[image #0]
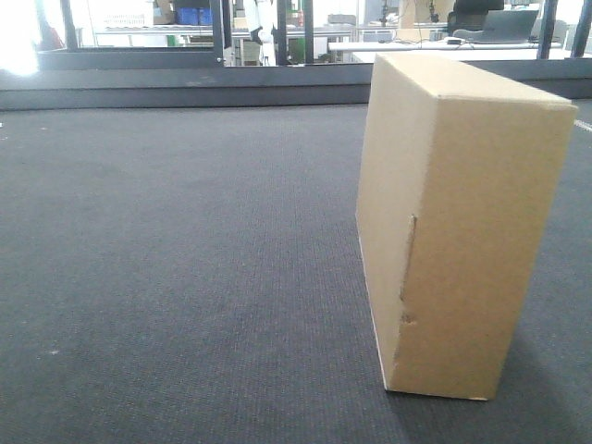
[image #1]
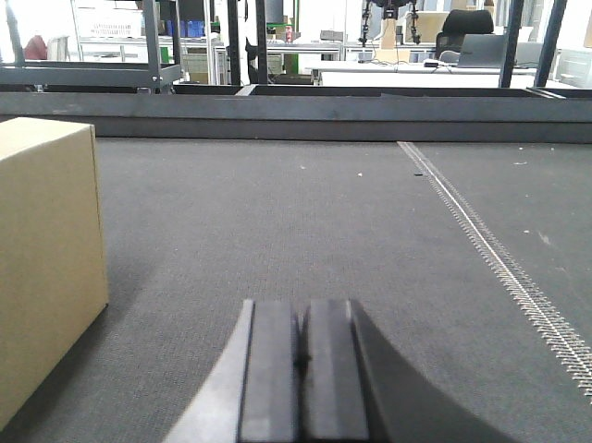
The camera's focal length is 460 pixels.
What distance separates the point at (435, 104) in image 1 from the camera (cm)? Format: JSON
{"answer_cm": 89.3}
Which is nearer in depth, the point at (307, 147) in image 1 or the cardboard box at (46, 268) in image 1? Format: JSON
{"answer": "cardboard box at (46, 268) in image 1"}
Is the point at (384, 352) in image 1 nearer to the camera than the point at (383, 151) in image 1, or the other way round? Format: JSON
{"answer": "point at (384, 352) in image 1"}
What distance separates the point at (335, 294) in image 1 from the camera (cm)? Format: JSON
{"answer_cm": 40.0}
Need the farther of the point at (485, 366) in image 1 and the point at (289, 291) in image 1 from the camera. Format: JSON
{"answer": "point at (289, 291) in image 1"}
